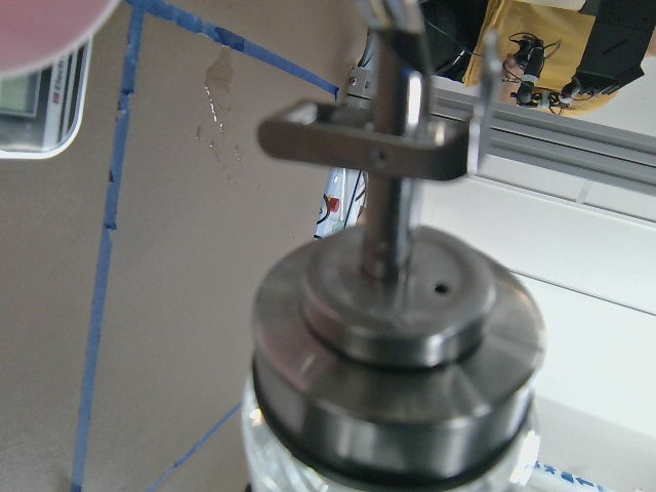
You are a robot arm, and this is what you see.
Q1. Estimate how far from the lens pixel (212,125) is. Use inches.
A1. 14.0

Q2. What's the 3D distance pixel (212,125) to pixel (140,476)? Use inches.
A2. 12.1

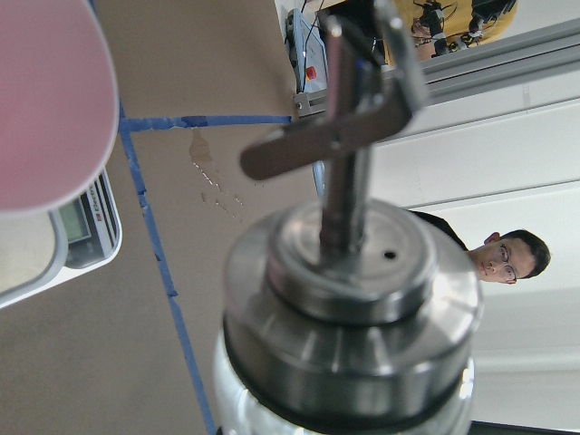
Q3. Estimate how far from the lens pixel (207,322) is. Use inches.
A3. 13.8

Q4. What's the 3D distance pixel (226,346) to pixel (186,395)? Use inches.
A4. 8.4

